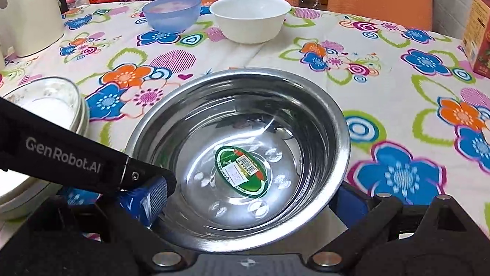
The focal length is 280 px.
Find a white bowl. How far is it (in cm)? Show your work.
Pixel: (256, 27)
Edges: (215, 19), (284, 19)
Span in pixels = 284 − 215 = 69 px
Real span ≈ 9.3 cm
Distance = focal length × real span ÷ span in pixels = 280 × 9.3 ÷ 69 = 37.7 cm
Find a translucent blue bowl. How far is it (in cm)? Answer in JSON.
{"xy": [172, 14], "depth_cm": 38.7}
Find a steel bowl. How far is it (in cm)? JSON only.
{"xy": [264, 126], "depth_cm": 17.9}
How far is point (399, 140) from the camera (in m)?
0.233
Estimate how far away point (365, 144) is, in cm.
23.1
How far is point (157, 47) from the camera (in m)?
0.390
